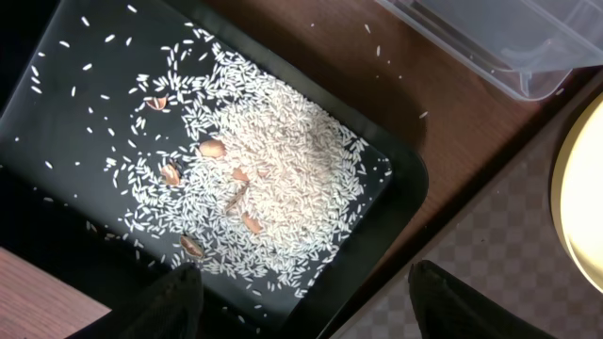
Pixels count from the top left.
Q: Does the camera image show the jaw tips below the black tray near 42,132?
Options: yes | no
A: yes
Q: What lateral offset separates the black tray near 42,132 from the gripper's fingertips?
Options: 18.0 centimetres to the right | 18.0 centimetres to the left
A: 18.0 centimetres to the left
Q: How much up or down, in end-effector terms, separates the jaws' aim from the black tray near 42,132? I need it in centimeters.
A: 0.3 centimetres up.
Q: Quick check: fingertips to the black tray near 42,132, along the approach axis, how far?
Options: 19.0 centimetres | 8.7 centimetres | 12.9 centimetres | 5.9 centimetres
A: 12.9 centimetres
